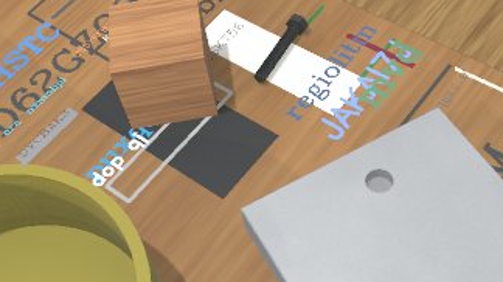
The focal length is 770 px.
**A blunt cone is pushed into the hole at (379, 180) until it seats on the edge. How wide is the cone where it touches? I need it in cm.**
~1cm

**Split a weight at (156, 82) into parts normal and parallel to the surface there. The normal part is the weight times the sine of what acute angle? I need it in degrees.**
~0 degrees

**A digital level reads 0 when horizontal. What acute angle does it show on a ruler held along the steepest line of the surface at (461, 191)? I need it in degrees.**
~0 degrees

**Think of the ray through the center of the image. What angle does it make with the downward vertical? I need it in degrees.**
~36 degrees

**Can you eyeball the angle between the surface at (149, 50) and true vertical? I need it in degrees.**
~90 degrees

